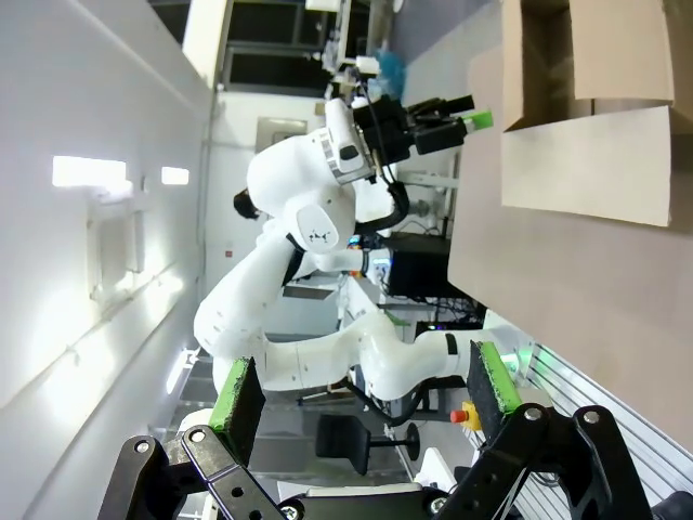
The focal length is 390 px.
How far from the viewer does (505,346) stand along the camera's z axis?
0.807 m

